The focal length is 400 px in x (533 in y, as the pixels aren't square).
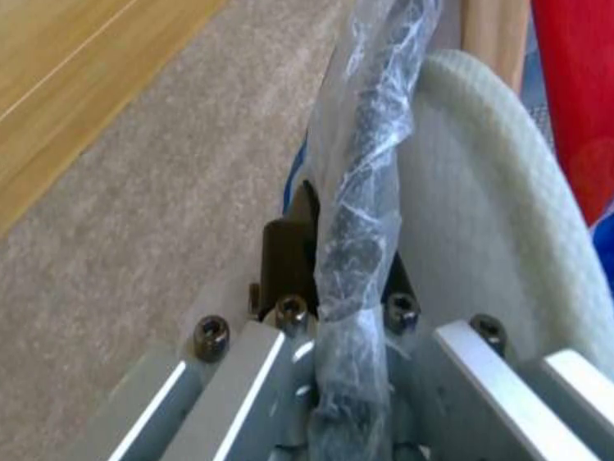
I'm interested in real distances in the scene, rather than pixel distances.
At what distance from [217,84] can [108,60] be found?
0.13m

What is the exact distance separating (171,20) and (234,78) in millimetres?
84

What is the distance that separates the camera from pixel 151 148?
0.40m

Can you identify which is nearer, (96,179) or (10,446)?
(10,446)

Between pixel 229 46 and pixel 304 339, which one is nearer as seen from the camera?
pixel 304 339

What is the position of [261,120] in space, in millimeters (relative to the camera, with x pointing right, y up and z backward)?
(-54, 95, -452)

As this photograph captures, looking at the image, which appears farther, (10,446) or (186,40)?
(186,40)

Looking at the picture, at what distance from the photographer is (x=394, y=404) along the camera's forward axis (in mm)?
100

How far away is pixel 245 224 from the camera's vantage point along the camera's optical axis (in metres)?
0.40

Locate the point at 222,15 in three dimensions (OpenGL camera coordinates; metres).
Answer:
(-0.108, 0.205, -0.495)

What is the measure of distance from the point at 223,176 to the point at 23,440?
0.24 metres

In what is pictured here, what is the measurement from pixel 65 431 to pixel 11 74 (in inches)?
8.42

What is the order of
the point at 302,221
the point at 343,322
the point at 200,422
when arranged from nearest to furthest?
1. the point at 200,422
2. the point at 343,322
3. the point at 302,221

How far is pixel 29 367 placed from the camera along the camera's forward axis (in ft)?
1.01

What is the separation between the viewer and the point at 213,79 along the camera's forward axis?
45.6 cm

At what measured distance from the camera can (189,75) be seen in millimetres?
449

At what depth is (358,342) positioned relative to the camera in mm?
97

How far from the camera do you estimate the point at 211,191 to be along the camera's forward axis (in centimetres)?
40.3

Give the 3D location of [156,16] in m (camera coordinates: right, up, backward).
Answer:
(-0.155, 0.164, -0.391)

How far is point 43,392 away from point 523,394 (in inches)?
13.63

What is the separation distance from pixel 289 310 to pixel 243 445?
0.114 feet

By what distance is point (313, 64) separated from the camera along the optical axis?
1.657ft

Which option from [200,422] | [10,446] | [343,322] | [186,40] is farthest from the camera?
[186,40]
